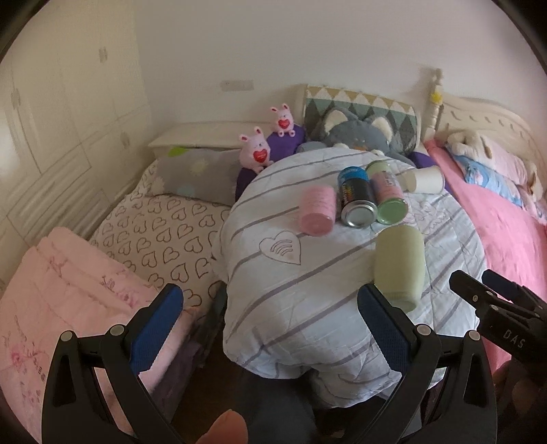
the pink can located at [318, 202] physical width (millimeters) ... 57
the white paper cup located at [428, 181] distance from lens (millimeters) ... 374
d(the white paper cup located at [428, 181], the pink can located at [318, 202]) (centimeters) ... 30.3
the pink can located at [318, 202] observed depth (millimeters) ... 316
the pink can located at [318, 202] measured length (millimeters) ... 84
